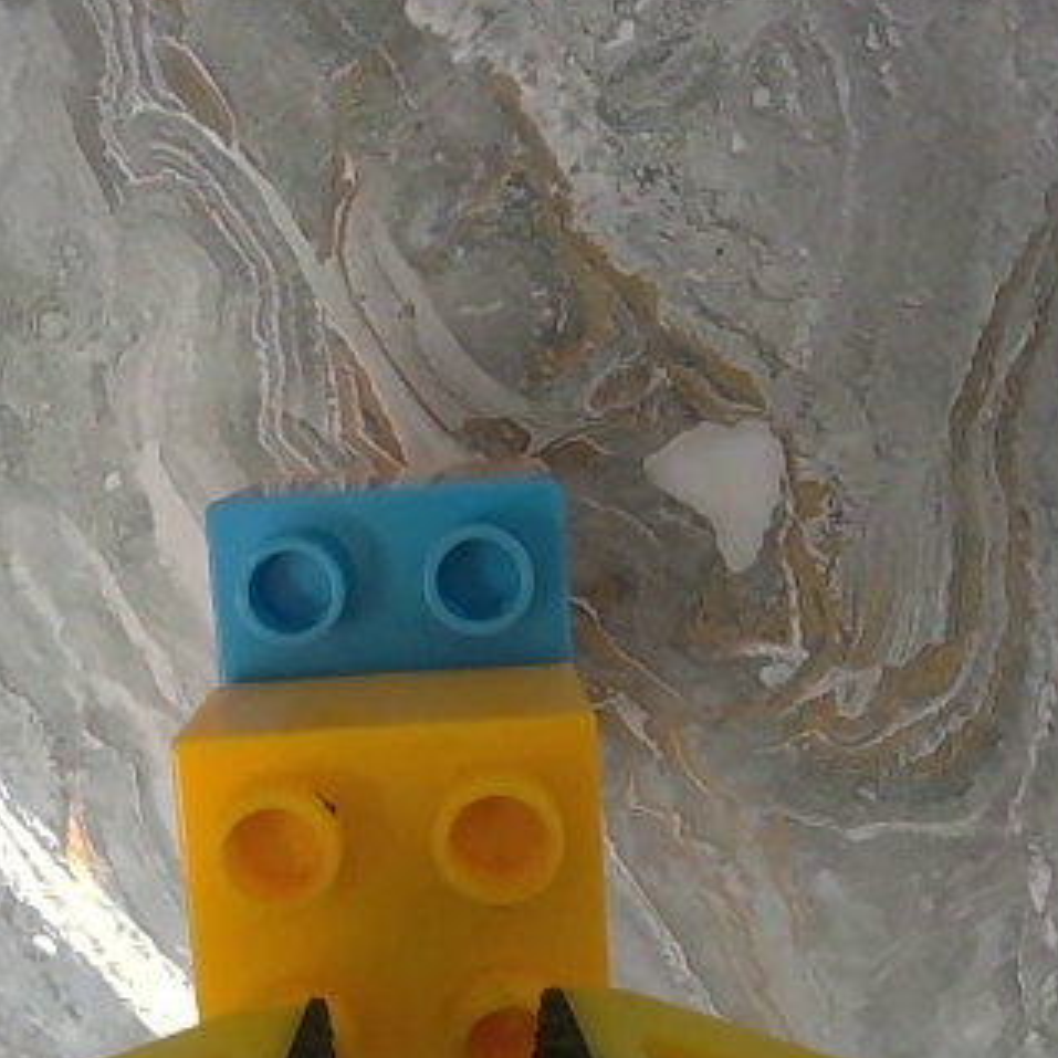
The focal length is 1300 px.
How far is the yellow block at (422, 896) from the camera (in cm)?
11.1
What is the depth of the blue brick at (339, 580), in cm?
12.5
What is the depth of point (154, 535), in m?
0.193
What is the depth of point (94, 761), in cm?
19.7
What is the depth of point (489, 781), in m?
0.107
